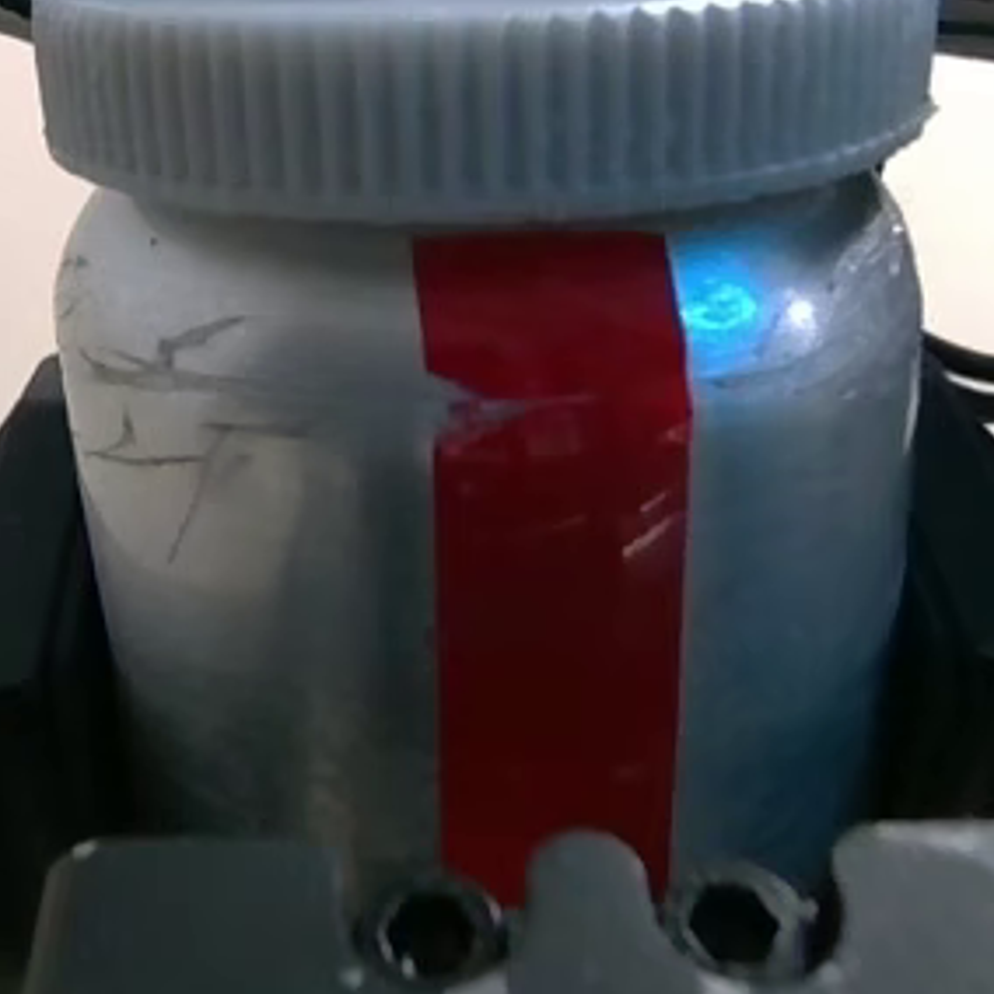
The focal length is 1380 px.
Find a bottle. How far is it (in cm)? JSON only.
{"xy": [484, 313], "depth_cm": 7.1}
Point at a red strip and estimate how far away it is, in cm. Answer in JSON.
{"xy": [561, 460], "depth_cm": 7.1}
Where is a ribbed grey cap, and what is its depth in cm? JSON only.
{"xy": [446, 68], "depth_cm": 6.9}
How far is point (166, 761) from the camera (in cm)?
8.6
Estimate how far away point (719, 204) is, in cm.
7.3
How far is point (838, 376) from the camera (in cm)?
7.6
